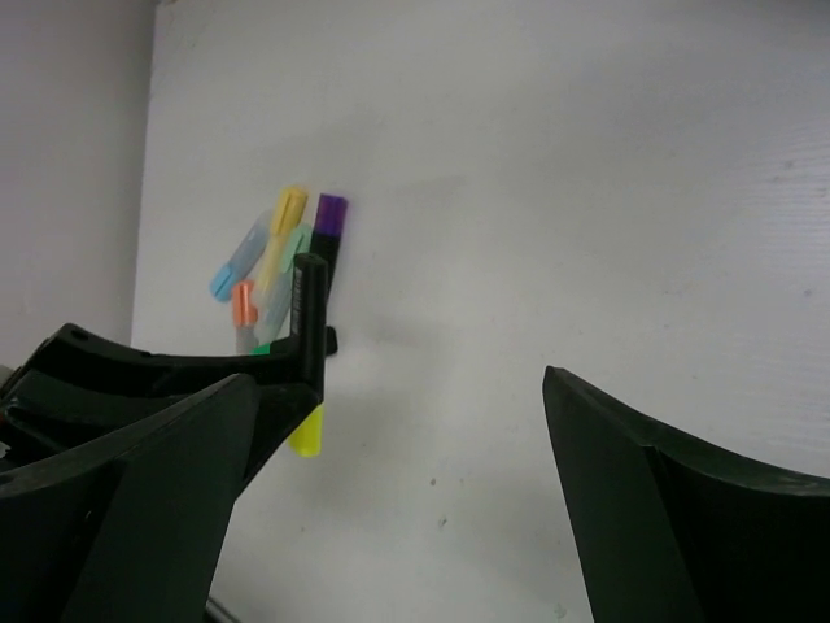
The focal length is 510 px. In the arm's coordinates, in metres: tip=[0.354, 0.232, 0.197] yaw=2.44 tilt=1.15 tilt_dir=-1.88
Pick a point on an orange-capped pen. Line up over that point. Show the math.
Orange-capped pen: pixel (247, 314)
Spot straight below the gripper: (613, 379)
Gap right in the image ~ -0.337 m
Gap up in the image ~ 0.065 m
Image right, in the arm's axes = (cos(yaw), sin(yaw)) = (cos(2.44), sin(2.44)) = (-0.764, 0.645)
Image up, in the arm's axes = (-sin(yaw), cos(yaw)) = (-0.645, -0.764)
Move = gap right * image right + gap up * image up = -0.337 * (-0.764, 0.645) + 0.065 * (-0.645, -0.764) = (0.216, -0.267) m
New position = tip + move = (0.354, 0.232) + (0.216, -0.267) = (0.570, -0.035) m
Distance to move = sqrt(0.216**2 + (-0.267)**2) = 0.343 m
Lined up already (within 0.02 m)? 0.343 >= 0.02, so no
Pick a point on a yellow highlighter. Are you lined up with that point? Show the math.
Yellow highlighter: pixel (289, 208)
Spot straight below the gripper: (613, 379)
Gap right in the image ~ -0.262 m
Gap up in the image ~ 0.152 m
Image right, in the arm's axes = (cos(yaw), sin(yaw)) = (cos(2.44), sin(2.44)) = (-0.764, 0.645)
Image up, in the arm's axes = (-sin(yaw), cos(yaw)) = (-0.645, -0.764)
Move = gap right * image right + gap up * image up = -0.262 * (-0.764, 0.645) + 0.152 * (-0.645, -0.764) = (0.102, -0.285) m
New position = tip + move = (0.354, 0.232) + (0.102, -0.285) = (0.456, -0.053) m
Distance to move = sqrt(0.102**2 + (-0.285)**2) = 0.303 m
Lined up (within 0.02 m)? 0.303 >= 0.02, so no
